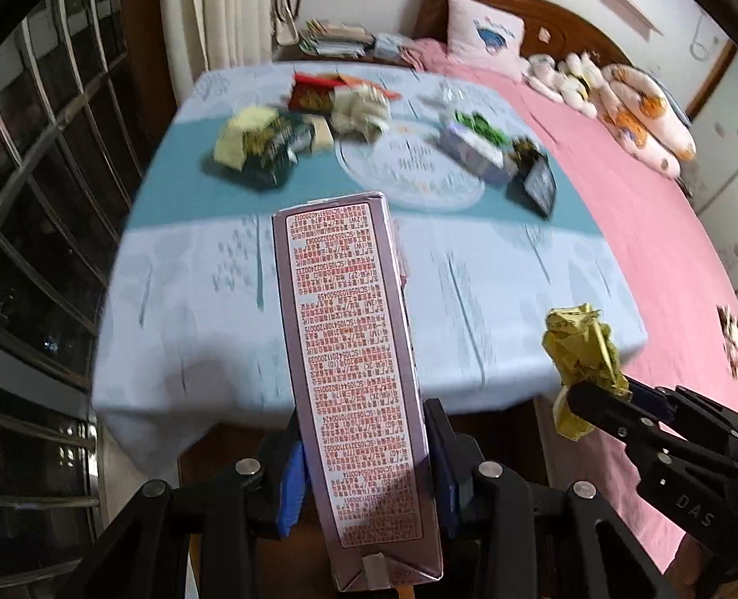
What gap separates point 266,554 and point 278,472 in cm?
86.5

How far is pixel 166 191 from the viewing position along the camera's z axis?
0.307 meters

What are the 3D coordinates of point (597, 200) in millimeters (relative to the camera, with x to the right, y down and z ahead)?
(638, -291, 710)

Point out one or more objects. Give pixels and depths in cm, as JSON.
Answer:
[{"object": "tall pink carton", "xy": [350, 370], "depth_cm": 9.0}]

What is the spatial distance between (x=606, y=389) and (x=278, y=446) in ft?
0.532

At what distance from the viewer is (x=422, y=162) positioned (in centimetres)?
39.1

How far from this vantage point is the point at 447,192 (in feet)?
1.211

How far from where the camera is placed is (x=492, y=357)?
0.899 feet

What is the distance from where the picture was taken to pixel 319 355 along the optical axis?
0.090 meters

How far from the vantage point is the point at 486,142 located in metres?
0.392

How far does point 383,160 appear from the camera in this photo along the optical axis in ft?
1.243

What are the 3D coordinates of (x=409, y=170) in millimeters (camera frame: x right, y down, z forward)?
(51, -161, 377)

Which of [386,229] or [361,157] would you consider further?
[361,157]

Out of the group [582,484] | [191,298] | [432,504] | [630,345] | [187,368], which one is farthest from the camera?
[630,345]

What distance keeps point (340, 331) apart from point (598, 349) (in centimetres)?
13.0

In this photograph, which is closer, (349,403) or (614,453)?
(349,403)

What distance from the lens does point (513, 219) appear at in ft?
1.216

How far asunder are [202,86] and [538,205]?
0.598 meters
